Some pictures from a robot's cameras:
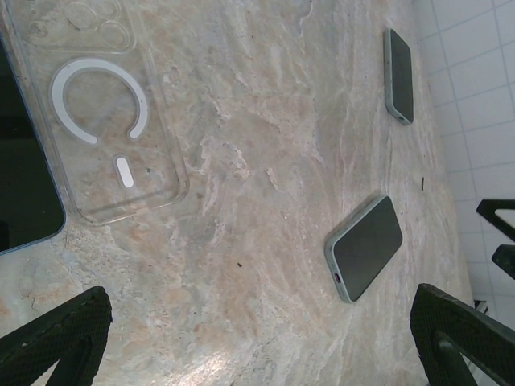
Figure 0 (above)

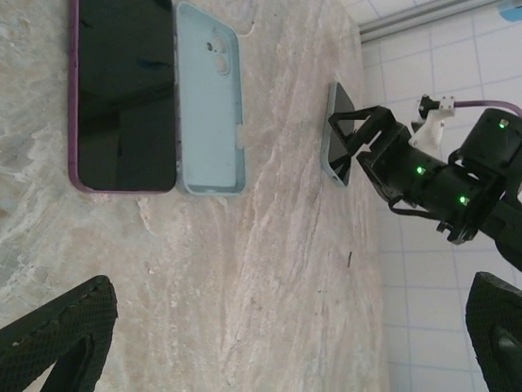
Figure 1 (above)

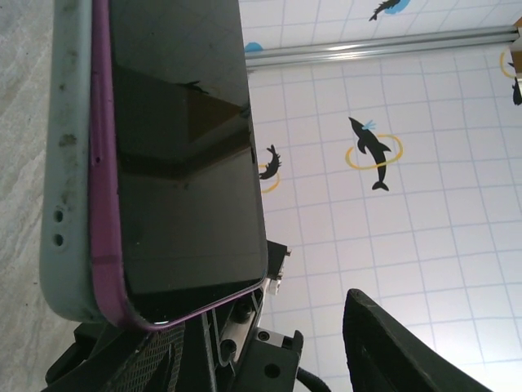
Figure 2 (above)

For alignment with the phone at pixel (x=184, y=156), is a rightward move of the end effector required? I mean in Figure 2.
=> no
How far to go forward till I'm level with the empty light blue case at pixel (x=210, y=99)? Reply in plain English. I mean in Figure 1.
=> The empty light blue case at pixel (x=210, y=99): 0.228 meters.
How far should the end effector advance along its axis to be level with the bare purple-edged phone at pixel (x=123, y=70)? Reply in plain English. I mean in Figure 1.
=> Estimated 0.159 meters.
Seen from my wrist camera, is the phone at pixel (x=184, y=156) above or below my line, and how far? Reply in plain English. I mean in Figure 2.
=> Just 0.044 meters up.
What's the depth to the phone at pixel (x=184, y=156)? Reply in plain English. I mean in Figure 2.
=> Estimated at 0.085 meters.
